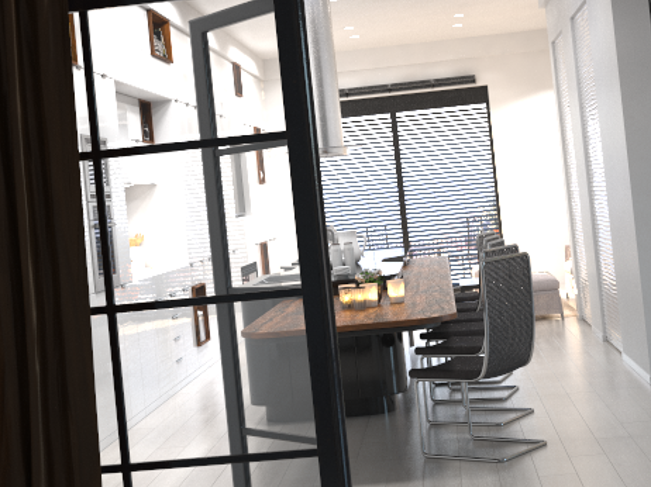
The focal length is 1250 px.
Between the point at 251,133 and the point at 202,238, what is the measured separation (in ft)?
1.26

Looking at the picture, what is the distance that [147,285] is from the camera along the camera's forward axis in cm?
413

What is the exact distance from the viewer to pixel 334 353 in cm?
407

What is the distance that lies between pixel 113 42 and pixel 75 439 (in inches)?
51.1

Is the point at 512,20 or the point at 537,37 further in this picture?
the point at 537,37

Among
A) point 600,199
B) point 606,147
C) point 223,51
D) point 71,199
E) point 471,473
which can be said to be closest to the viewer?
point 71,199

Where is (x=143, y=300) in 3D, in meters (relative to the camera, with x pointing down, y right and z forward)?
(0.19, -0.60, 4.14)

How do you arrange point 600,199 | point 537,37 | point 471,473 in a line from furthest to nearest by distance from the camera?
point 537,37 → point 600,199 → point 471,473

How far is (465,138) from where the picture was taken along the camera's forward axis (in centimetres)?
1663

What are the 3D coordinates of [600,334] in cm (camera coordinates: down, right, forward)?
(75, 230, 1049)

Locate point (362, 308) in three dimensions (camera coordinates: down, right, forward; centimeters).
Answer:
(34, 20, 665)

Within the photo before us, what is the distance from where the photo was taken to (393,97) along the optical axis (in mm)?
16642

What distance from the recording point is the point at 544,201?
53.8 ft

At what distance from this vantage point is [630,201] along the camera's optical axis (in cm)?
815

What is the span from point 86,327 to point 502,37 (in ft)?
43.5

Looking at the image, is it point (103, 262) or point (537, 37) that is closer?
point (103, 262)

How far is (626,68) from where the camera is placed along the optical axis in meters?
8.04

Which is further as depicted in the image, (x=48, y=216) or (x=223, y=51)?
(x=223, y=51)

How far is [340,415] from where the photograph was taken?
4.07m

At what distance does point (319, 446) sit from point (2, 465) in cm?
100

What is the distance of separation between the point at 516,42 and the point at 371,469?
10.8m

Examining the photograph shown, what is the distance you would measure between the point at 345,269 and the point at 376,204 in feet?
29.3

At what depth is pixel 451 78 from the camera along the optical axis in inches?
641
